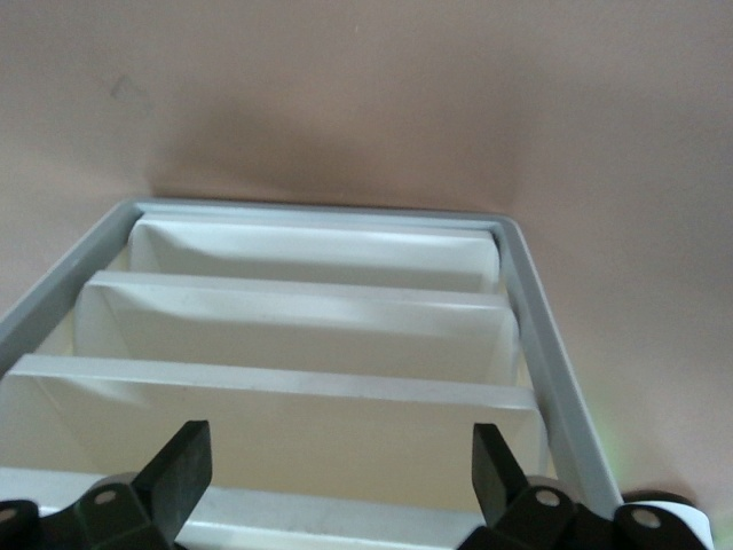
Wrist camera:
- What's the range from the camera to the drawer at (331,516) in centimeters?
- Maybe 15.7 centimeters.
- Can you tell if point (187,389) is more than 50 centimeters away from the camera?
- no
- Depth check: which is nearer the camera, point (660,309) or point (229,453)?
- Point (229,453) is closer.
